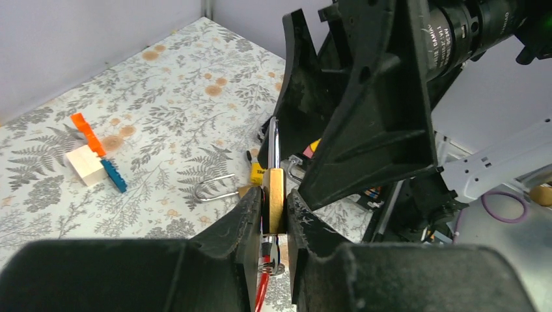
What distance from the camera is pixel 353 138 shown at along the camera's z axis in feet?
0.485

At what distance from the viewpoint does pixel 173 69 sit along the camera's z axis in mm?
719

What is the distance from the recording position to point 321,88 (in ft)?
0.729

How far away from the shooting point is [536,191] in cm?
66.8

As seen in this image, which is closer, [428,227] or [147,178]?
[147,178]

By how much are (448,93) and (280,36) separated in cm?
48.4

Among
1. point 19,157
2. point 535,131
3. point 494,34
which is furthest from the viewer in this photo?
point 19,157

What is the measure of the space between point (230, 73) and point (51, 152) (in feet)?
1.429

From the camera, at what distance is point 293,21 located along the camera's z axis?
203 millimetres

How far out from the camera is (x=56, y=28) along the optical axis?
0.546 m

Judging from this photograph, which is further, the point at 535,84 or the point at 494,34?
the point at 535,84

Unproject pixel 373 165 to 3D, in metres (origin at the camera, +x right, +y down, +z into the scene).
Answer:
(0.055, 0.004, 0.159)

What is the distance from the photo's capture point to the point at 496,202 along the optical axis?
657 millimetres

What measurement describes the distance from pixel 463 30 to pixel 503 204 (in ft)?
2.219

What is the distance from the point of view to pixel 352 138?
148 millimetres

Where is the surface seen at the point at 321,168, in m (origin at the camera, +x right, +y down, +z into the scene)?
(0.024, 0.005, 0.149)

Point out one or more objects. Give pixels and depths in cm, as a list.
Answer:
- brass padlock (274, 195): 13.1 cm

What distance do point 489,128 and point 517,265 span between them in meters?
0.322
